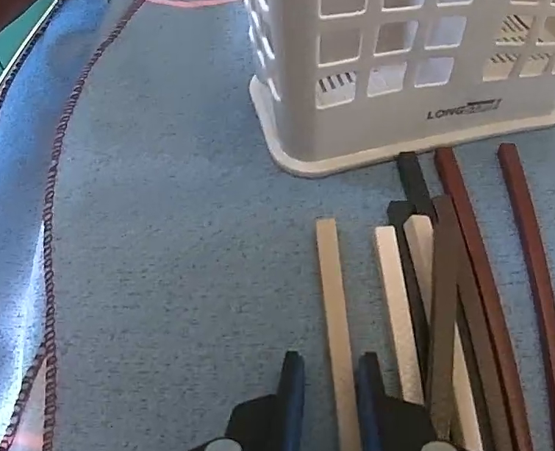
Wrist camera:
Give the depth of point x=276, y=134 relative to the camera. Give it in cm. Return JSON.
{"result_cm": 15.5}
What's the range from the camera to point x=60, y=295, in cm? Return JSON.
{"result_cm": 12.6}
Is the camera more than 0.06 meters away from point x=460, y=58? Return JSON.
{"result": true}
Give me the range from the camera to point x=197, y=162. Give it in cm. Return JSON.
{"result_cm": 15.1}
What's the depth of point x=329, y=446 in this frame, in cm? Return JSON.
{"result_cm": 10.4}
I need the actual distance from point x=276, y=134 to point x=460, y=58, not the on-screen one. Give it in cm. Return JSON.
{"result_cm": 6.7}
